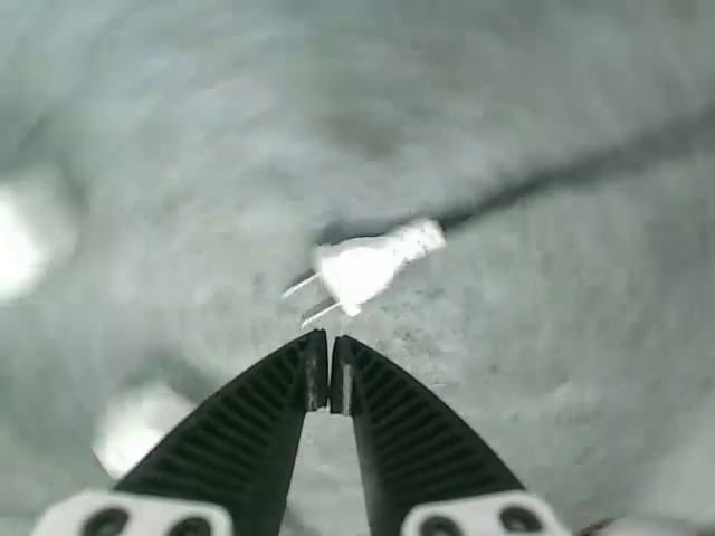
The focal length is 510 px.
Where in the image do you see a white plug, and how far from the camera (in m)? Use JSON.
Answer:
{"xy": [364, 269], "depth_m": 0.174}

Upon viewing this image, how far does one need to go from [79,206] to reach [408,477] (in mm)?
142

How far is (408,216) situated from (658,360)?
115mm

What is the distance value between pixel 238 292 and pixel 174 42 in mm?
85

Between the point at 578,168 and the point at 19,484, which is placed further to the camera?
the point at 19,484

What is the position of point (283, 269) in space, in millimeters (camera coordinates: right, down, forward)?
(-24, 2, 179)

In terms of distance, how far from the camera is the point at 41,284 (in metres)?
0.186

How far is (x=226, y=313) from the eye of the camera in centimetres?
19.3

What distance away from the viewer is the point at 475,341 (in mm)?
191

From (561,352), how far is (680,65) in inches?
4.10

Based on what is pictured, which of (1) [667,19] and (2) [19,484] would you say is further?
(2) [19,484]

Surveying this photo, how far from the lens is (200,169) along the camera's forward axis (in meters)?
0.159

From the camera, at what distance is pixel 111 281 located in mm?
187

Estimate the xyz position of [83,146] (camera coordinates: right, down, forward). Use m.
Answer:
(-0.084, -0.036, 0.159)

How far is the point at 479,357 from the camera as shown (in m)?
0.196

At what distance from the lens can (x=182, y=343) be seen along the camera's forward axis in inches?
7.99

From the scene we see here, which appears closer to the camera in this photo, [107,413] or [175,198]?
[175,198]

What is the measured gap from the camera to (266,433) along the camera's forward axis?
0.093m
